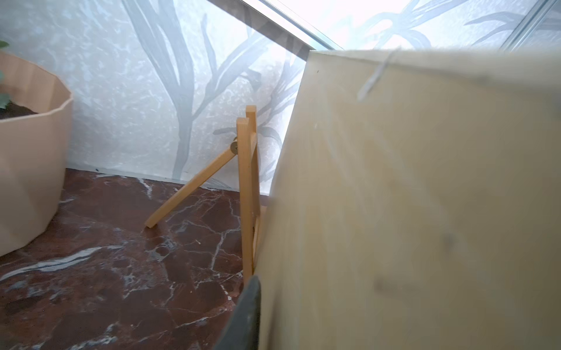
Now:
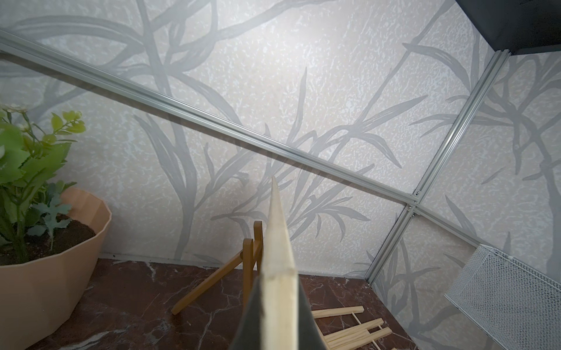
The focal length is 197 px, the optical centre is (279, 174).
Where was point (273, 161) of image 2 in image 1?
[293, 58]
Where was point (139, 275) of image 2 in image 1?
[132, 191]
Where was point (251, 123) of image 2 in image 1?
out of view
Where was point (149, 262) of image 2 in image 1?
[142, 179]
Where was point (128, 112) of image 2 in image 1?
out of view
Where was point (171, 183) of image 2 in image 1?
[159, 76]
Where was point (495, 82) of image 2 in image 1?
out of view
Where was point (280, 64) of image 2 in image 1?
out of view
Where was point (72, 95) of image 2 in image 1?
out of view
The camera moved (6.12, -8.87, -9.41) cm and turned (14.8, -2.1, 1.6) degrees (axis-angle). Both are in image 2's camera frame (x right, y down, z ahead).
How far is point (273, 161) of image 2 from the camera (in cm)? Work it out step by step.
Match in image 1: (293, 58)
Lens distortion: small, but non-square pixels can throw off triangulation
Depth ≈ 58.0 cm
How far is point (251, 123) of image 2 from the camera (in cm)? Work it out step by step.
Match in image 1: out of view, so can't triangulate
Depth ≈ 52.2 cm
